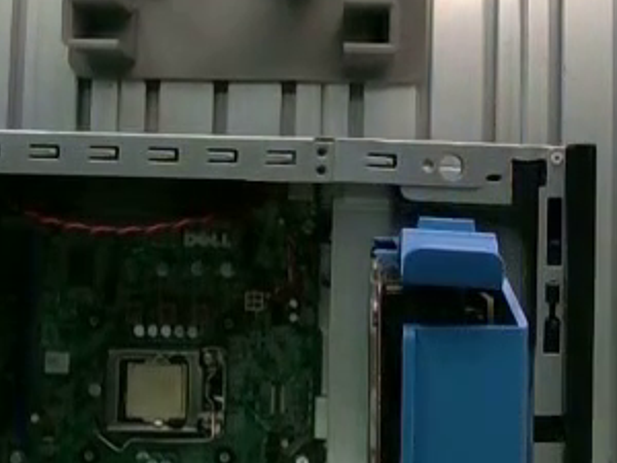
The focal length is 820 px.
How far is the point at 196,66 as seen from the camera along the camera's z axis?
0.473 m

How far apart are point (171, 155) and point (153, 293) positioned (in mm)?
172

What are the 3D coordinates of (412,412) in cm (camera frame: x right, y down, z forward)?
(1.6, 2.8, 12.6)

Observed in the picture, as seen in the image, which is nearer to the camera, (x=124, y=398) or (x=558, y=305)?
(x=558, y=305)

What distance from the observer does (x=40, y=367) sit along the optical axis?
18.46 inches

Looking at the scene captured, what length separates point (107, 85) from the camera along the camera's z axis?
1.572 feet

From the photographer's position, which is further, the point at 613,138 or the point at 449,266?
the point at 613,138

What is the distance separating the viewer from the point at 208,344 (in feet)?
1.520

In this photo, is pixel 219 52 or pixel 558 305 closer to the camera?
pixel 558 305

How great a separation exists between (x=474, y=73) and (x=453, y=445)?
37.9 centimetres

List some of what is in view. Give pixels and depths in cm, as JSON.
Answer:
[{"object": "disk", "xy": [463, 387], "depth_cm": 12.5}]

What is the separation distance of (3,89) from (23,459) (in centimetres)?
20.9

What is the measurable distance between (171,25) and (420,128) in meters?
0.156

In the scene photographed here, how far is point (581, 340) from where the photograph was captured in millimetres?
306

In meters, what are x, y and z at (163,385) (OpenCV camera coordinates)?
(-0.079, 0.084, 0.463)

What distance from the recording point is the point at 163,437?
465mm

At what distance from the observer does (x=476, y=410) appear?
0.411ft

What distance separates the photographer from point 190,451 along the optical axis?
0.466m
